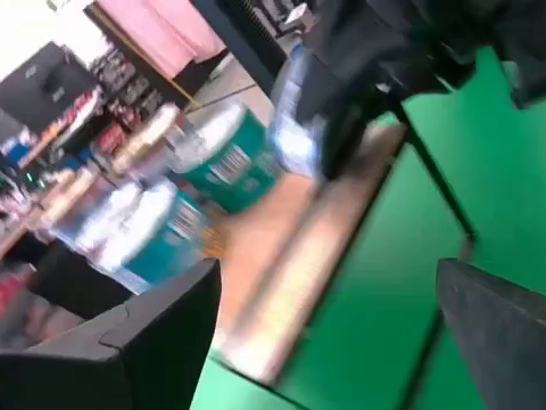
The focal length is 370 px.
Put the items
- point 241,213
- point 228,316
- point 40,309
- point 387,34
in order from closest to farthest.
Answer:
point 387,34, point 228,316, point 241,213, point 40,309

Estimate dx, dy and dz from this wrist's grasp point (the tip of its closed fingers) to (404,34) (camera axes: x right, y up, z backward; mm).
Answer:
(40, 94, -47)

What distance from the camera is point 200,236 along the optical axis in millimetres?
295

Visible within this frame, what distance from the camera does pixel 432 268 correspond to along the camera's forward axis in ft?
1.113

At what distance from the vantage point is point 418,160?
1.463ft

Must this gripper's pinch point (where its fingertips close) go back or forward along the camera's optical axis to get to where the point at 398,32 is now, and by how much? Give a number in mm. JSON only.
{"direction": "forward", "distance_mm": 49}

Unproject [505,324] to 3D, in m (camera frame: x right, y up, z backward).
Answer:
(0.048, -0.025, -0.073)

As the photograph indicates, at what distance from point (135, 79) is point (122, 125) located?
1.675 feet

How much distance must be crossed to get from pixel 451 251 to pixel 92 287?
8.947ft

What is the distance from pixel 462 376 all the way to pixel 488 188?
0.609 ft

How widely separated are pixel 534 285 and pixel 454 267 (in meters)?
0.240

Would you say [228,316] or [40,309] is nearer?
[228,316]

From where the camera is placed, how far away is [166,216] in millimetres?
279

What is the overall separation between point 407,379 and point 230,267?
0.171 metres

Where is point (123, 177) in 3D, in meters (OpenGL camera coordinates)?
(-0.153, 0.028, -0.388)

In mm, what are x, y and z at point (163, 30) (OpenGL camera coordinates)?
(-1160, 1853, -3988)

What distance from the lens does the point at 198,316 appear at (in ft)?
0.290

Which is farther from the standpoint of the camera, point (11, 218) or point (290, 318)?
point (11, 218)

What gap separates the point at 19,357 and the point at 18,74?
13.949 ft

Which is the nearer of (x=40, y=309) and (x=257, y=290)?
(x=257, y=290)

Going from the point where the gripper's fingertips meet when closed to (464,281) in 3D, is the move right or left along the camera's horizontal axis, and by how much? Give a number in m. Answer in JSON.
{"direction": "right", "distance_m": 0.030}

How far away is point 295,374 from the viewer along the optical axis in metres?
0.366

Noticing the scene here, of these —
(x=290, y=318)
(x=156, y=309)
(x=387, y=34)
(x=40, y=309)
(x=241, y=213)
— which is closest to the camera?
(x=156, y=309)

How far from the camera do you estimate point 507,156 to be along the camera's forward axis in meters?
0.363

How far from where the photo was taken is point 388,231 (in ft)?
1.324

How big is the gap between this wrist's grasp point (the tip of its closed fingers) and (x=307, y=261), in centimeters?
11.7

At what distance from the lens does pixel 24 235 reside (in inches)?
119.70
